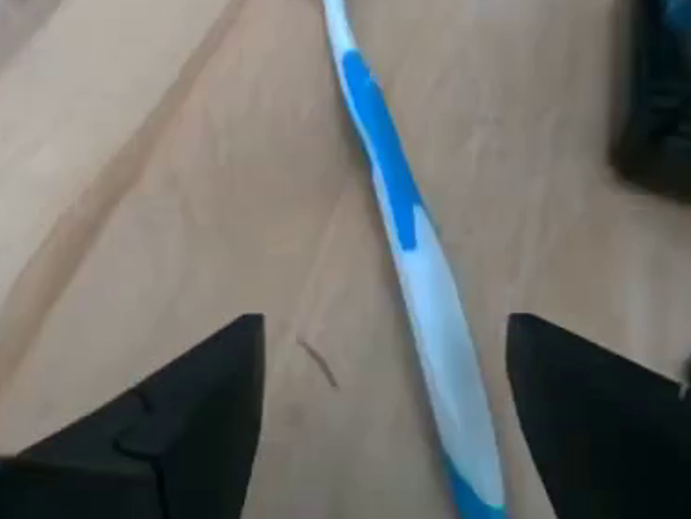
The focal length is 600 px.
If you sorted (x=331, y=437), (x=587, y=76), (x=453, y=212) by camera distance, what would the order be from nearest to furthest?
(x=331, y=437) < (x=453, y=212) < (x=587, y=76)

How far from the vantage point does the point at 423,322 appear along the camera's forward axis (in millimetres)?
119

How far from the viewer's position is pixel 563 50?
170 mm

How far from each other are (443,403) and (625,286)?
5.4cm

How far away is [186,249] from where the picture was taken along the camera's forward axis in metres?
0.129

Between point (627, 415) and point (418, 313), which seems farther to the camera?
point (418, 313)

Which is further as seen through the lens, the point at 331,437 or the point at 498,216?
the point at 498,216

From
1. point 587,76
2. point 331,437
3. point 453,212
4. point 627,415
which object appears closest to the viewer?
point 627,415

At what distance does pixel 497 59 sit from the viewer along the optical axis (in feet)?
0.543

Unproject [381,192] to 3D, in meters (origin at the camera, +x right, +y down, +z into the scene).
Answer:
(0.008, -0.015, 0.132)

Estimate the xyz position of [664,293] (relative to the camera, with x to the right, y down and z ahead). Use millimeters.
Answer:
(72, 8, 135)

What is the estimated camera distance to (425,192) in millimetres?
142

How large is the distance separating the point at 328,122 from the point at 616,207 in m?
0.074

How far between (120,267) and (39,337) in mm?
21

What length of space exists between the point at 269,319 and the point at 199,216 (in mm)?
30

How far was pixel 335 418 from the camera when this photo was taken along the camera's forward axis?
0.378 ft

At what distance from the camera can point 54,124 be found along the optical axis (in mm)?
142

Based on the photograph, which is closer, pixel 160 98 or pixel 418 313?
pixel 418 313

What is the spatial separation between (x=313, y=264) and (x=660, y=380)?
0.072m

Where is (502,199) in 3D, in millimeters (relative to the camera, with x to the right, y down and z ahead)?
(38, -15, 143)

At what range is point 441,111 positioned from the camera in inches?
6.10

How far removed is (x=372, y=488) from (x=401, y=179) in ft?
0.212

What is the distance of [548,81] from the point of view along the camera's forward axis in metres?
0.163
